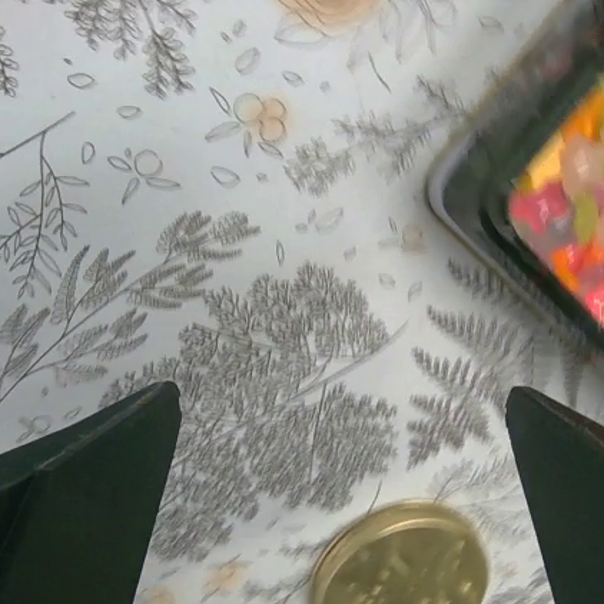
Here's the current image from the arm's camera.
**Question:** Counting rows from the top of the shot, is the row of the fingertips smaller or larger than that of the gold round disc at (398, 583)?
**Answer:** Smaller.

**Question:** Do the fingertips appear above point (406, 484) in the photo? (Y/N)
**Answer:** Y.

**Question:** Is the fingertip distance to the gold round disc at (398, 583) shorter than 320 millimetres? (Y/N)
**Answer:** Y.

